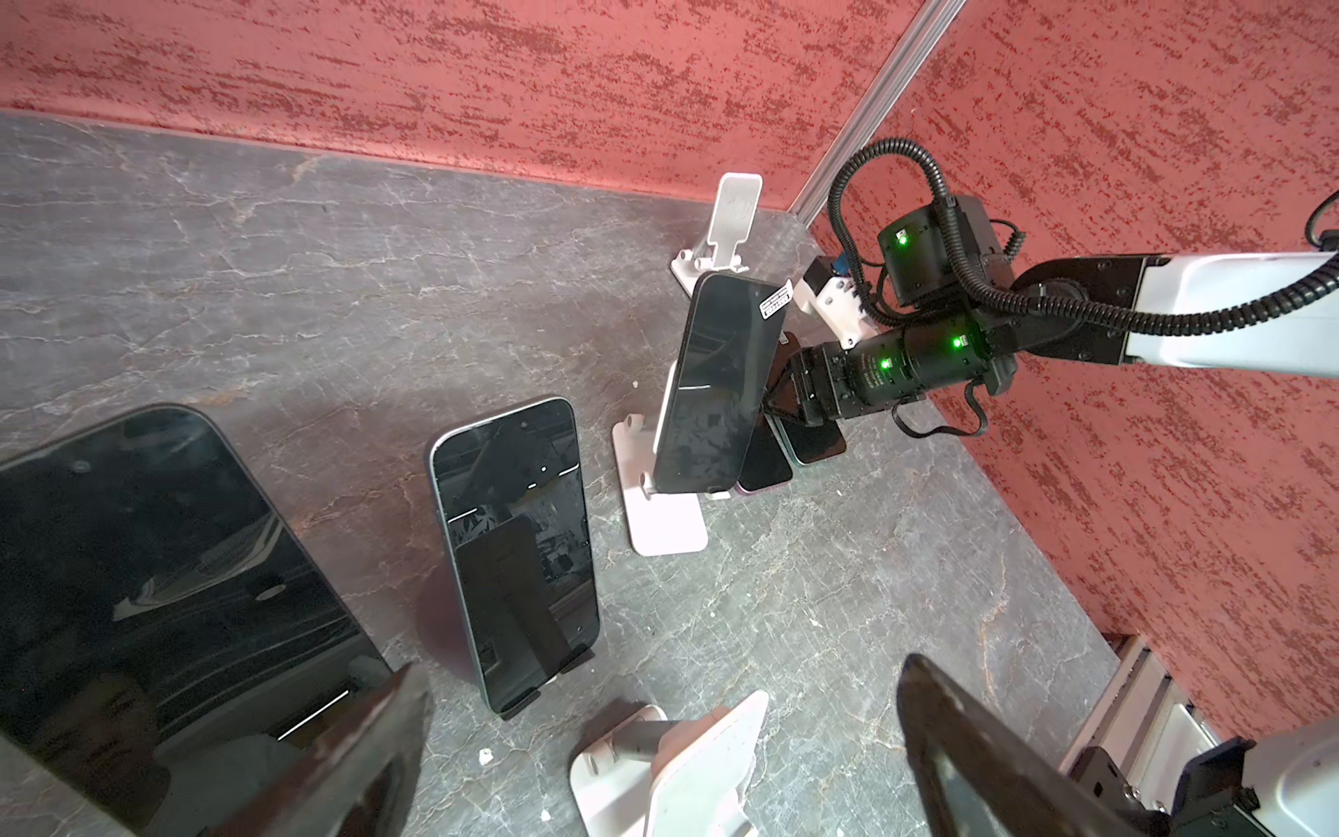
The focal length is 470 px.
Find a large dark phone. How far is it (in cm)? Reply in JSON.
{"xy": [504, 466], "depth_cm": 21.2}
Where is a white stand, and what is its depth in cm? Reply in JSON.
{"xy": [685, 800], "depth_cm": 19.6}
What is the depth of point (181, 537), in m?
0.141
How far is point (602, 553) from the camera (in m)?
0.344
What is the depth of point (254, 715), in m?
0.158
